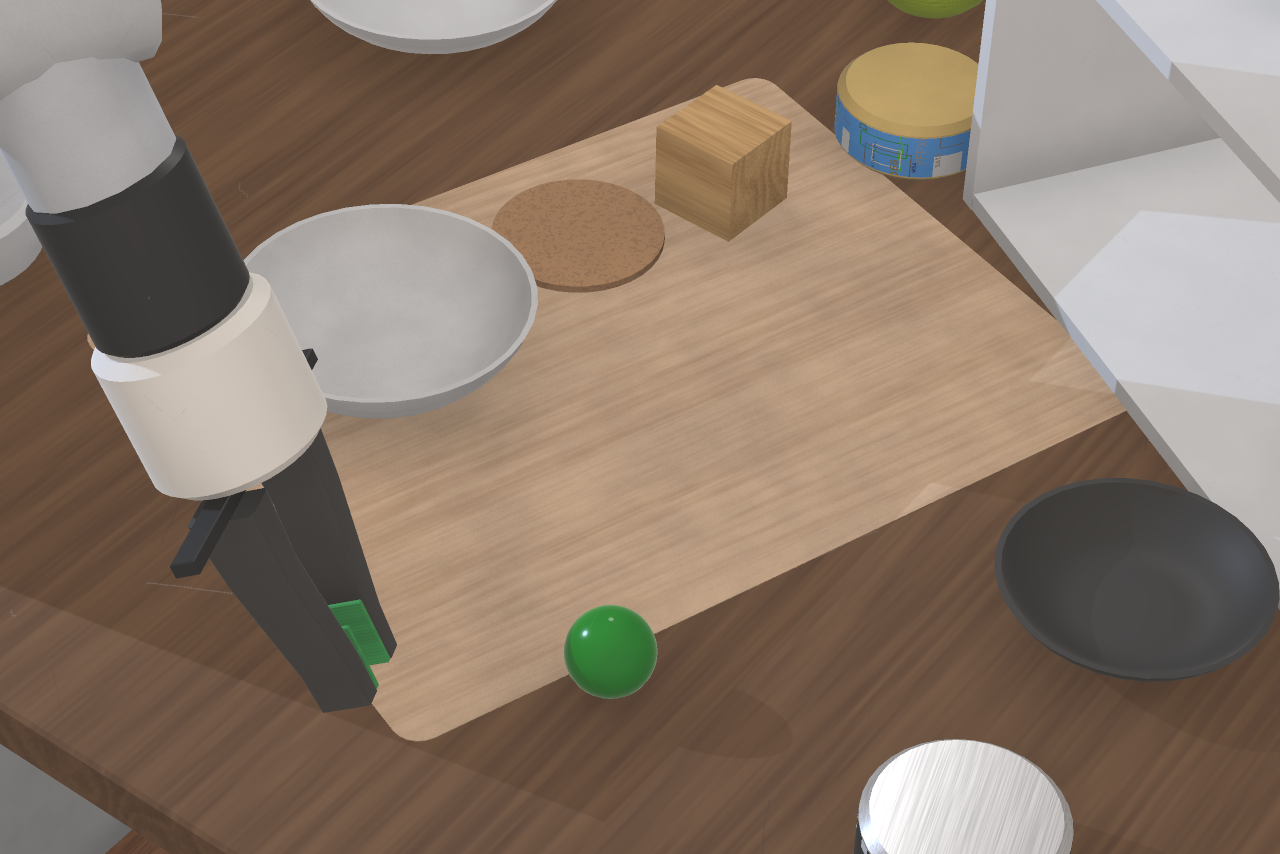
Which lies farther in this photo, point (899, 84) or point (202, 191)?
point (899, 84)

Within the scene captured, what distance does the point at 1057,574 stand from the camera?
4.017 ft

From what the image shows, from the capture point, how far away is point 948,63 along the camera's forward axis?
4.812ft

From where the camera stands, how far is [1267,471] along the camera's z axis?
4.165 feet

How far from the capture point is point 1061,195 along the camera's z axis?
4.672 ft

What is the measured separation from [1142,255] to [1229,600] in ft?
0.795

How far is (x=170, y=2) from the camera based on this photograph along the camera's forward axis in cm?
156.3

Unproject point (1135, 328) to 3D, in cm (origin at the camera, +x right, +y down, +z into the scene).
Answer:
(24.3, -4.8, 134.5)

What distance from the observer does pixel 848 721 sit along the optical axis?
3.819 feet

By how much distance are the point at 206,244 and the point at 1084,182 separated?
639 mm

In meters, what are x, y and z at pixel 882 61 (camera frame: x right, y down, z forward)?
(0.130, -0.196, 1.467)

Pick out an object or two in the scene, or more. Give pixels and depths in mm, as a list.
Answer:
- ball [610, 651]: 1144 mm
- can [907, 110]: 1434 mm

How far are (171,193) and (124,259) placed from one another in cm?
2.7

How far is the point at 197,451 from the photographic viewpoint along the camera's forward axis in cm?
94.0

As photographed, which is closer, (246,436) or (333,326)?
(246,436)

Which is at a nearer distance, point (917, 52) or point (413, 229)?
point (413, 229)

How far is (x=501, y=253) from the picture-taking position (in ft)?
4.400

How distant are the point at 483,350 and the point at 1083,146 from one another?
0.343 m
